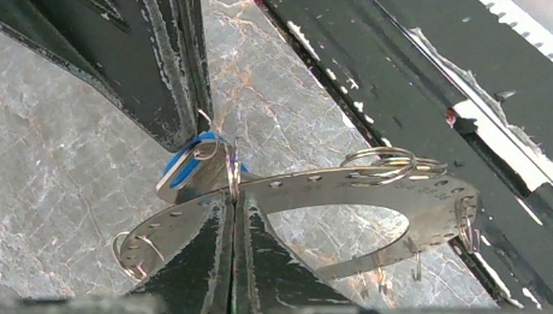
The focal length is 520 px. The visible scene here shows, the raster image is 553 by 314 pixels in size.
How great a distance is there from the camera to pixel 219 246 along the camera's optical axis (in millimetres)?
104

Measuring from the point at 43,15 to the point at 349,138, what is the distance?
0.810 ft

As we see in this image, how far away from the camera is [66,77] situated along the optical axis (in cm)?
43.7

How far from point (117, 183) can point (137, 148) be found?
0.099ft

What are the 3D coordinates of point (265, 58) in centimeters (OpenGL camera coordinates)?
(-0.9, 7.5, -39.2)

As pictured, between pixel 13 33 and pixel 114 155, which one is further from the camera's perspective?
pixel 114 155

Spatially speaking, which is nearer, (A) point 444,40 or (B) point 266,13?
(A) point 444,40

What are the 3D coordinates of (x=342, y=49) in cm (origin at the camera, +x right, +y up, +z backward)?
(4.7, 7.8, -37.8)

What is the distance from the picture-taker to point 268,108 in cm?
37.3

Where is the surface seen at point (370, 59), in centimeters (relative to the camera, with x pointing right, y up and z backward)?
(6.6, 6.9, -36.8)

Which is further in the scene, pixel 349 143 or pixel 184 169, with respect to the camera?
pixel 349 143

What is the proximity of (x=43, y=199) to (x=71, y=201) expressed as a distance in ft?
0.085

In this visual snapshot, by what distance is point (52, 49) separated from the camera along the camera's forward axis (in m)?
0.126

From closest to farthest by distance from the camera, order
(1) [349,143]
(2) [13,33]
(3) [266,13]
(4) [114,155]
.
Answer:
(2) [13,33] < (1) [349,143] < (4) [114,155] < (3) [266,13]

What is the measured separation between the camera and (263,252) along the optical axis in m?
0.101

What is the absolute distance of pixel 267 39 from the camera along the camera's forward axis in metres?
0.399

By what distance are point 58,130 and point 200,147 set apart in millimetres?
318

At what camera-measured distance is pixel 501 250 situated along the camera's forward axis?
0.298 metres

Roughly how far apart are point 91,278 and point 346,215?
17.8 centimetres

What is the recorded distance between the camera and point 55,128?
0.417 meters

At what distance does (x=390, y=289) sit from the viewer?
30.4 centimetres

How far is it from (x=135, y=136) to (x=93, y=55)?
27.2 centimetres

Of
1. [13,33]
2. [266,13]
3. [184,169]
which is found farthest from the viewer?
[266,13]
